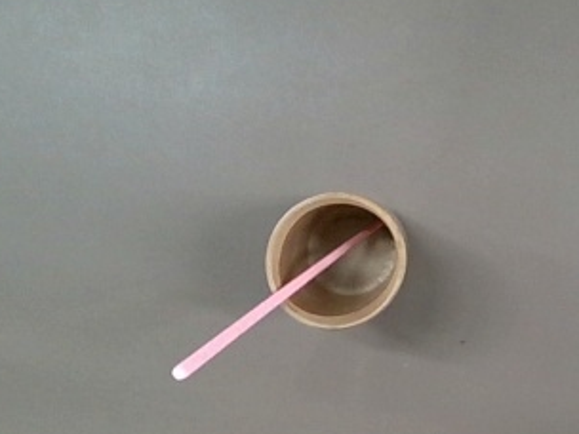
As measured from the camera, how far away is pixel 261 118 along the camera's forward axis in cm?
57.1

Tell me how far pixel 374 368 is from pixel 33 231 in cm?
28.3

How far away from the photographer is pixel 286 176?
1.863 feet

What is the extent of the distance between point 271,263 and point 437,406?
0.203 meters

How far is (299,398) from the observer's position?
569 millimetres

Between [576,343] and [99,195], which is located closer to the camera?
[576,343]

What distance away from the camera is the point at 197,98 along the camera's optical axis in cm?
57.9

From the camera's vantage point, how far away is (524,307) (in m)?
0.537

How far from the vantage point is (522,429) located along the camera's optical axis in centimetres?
53.8

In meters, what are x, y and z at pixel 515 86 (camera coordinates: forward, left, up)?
(0.537, -0.165, 0.096)

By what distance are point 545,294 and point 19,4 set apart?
17.58 inches

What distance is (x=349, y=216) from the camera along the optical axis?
0.546 metres

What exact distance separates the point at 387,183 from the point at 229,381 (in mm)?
196

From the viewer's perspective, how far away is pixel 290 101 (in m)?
0.567

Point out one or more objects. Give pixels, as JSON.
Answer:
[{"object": "chopstick", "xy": [256, 320]}, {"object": "cup", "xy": [343, 267]}]

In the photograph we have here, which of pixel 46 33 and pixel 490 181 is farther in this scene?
pixel 46 33

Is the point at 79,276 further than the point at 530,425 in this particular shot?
Yes

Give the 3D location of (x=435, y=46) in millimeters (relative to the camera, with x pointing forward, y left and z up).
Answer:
(547, -107, 124)
